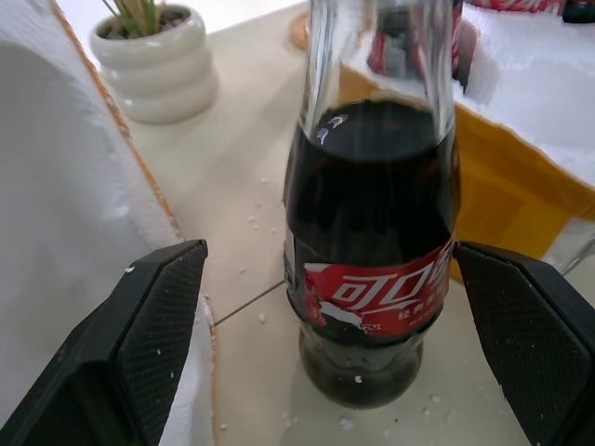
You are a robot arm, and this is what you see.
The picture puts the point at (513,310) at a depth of 75 millimeters.
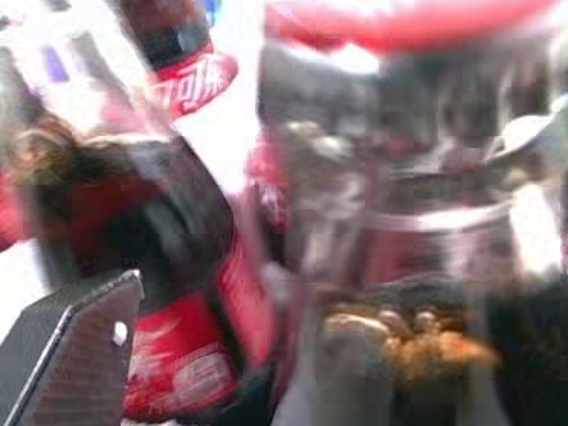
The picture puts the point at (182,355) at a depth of 156 millimeters.
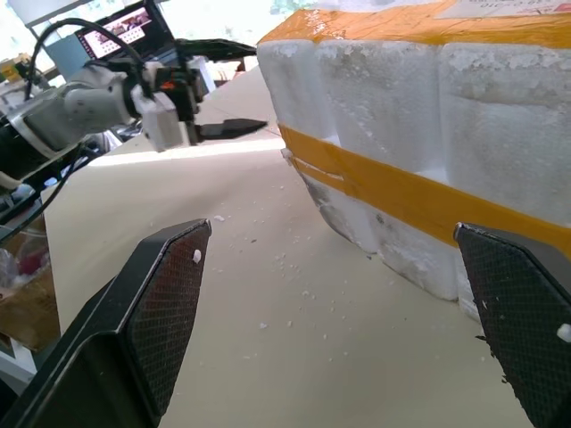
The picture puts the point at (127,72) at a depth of 375 millimeters.
